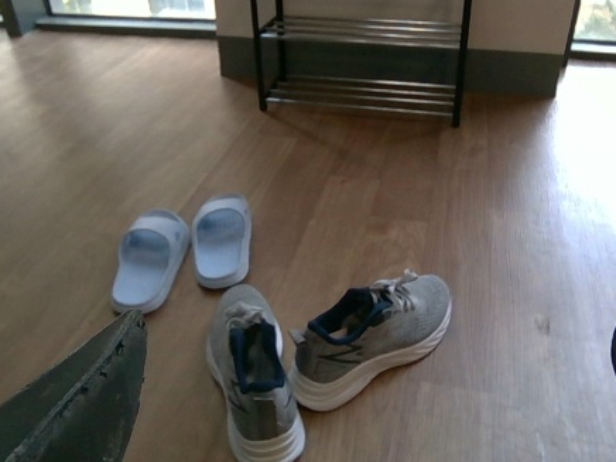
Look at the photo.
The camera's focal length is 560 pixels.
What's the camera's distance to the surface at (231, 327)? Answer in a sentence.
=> The surface at (231, 327) has a depth from the camera of 22.6 inches.
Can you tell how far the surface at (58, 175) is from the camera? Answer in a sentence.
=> In this image, the depth of the surface at (58, 175) is roughly 44.7 inches.
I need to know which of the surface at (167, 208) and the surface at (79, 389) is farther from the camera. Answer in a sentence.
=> For the surface at (167, 208) versus the surface at (79, 389), the deeper object is the surface at (167, 208).
